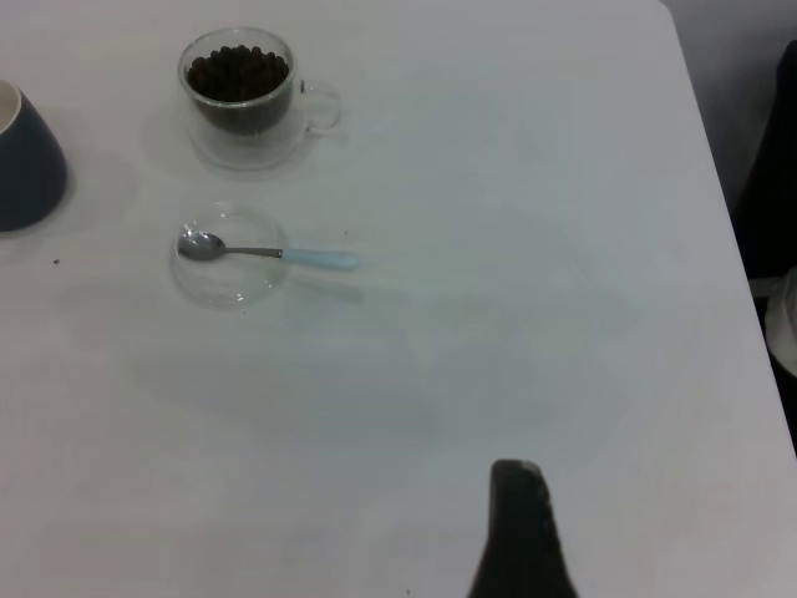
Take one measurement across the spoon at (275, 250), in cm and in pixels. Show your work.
True size ≈ 13.1 cm
Edges: (178, 244), (356, 255)
Size in pixels = sqrt((356 - 178)^2 + (255 - 244)^2) = 178 px
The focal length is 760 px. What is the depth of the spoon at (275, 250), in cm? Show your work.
Distance from the camera = focal length * true size / size in pixels = 760 * 13.1 / 178 = 55.9 cm
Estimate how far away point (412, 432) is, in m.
0.496
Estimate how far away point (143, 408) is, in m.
0.501
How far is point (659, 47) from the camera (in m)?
0.699
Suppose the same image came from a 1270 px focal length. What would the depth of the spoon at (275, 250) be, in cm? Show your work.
Distance from the camera = focal length * true size / size in pixels = 1270 * 13.1 / 178 = 93.5 cm
